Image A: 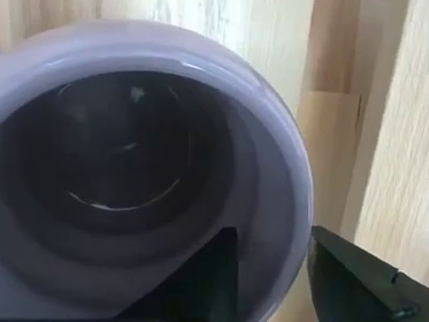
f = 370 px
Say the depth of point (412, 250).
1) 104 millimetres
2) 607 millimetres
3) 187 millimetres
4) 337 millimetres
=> 3
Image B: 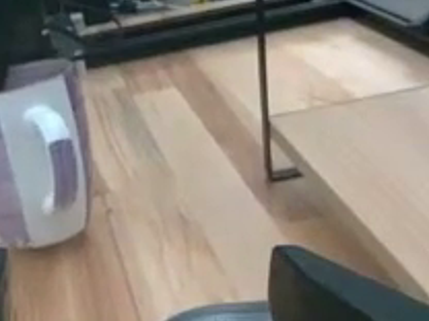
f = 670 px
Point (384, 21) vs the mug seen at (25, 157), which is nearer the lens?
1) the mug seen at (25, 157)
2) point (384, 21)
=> 1
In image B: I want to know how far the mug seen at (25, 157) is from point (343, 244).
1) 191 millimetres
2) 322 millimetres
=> 1
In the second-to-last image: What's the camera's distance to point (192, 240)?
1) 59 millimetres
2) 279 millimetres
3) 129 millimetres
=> 3
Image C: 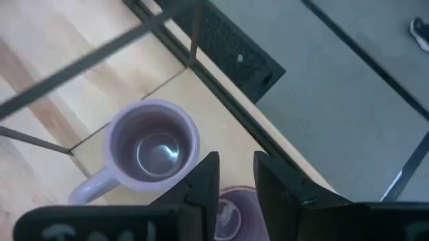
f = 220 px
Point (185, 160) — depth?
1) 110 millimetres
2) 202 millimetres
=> 2
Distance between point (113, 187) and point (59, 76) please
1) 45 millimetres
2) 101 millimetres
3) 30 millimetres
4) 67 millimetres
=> 2
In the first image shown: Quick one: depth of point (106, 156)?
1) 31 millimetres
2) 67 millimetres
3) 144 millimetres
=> 3
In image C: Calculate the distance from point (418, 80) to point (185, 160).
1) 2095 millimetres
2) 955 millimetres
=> 1
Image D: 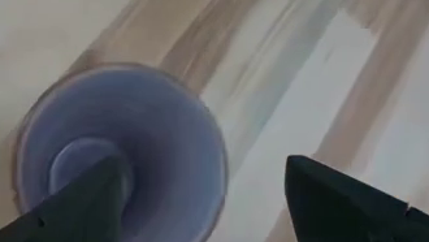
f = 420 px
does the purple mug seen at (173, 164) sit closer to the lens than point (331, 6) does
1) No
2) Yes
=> 2
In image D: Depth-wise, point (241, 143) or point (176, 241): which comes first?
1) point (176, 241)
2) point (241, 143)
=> 1
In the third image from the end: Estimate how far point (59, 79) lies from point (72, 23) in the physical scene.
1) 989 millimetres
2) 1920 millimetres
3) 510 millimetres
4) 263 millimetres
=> 3
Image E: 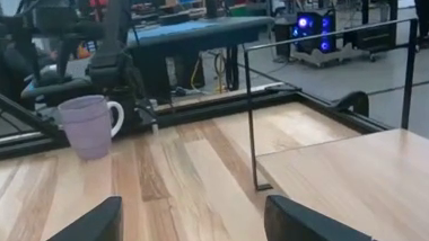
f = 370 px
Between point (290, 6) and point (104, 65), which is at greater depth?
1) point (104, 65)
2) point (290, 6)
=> 2
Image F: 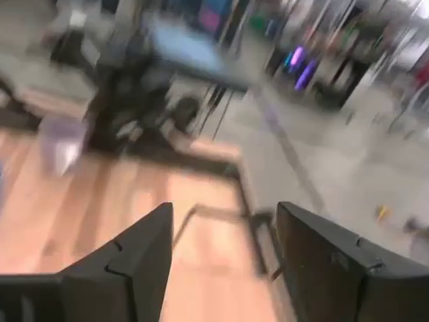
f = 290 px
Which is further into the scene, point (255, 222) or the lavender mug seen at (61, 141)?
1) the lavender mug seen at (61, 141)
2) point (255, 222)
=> 2
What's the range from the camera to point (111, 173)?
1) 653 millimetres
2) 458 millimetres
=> 1
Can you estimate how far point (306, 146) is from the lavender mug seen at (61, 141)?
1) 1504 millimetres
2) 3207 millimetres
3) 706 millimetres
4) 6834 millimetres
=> 2
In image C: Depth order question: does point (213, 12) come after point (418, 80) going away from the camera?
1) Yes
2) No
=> 2
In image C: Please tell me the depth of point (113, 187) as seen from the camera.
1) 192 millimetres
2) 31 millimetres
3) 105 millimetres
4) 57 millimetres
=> 1
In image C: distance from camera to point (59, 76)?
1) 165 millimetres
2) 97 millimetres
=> 1
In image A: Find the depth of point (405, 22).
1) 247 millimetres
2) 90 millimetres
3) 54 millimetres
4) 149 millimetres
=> 4
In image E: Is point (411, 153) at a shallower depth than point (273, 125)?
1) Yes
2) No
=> 1
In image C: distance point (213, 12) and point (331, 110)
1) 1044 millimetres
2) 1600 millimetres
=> 1
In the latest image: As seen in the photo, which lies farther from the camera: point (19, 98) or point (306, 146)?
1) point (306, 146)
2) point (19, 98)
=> 1
